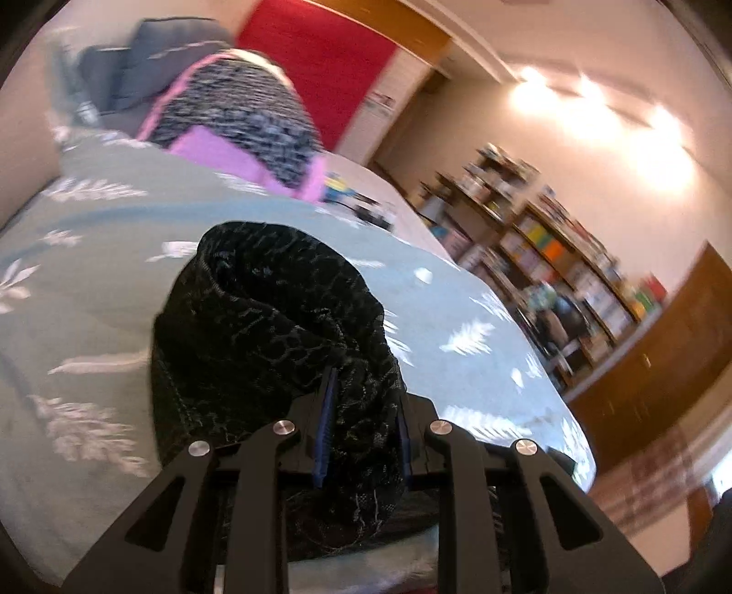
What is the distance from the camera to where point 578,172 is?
2057mm

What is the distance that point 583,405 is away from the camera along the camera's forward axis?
5.550ft

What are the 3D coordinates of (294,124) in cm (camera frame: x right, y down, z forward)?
(-25.3, -67.5, 88.6)

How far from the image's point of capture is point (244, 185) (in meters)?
0.607

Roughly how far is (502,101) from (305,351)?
4.830m

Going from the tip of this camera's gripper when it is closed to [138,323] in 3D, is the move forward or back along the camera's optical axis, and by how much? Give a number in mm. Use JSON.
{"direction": "forward", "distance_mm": 133}

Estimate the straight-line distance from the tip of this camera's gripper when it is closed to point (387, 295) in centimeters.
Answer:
52.8

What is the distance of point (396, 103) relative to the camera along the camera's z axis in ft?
10.946

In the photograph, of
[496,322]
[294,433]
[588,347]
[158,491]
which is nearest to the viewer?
[158,491]

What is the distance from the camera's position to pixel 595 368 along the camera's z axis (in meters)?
1.618

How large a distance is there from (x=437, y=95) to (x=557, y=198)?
3910 mm

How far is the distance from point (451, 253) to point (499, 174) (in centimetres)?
122.4

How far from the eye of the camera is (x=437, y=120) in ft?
14.129

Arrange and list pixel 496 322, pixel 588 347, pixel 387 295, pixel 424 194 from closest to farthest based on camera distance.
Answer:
pixel 387 295, pixel 496 322, pixel 588 347, pixel 424 194

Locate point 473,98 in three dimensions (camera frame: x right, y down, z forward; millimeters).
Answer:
(1932, -3526, 3636)

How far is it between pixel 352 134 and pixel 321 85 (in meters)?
0.982

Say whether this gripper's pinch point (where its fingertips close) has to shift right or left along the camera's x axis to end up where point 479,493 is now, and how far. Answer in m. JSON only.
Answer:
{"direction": "right", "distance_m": 0.026}

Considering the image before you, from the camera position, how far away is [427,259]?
88.8cm

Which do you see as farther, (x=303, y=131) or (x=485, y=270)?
(x=485, y=270)

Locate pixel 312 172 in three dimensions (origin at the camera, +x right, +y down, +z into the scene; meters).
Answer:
(-0.191, -0.504, 1.001)

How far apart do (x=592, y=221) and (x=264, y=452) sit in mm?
2999

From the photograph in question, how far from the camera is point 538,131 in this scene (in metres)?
2.525

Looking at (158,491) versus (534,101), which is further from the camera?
(534,101)

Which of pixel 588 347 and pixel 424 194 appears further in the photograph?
pixel 424 194

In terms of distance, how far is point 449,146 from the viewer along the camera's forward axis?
3.871 m

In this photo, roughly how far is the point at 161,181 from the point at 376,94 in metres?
3.878

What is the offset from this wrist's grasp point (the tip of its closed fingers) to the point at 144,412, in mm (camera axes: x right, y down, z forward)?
(-219, 77, 73)
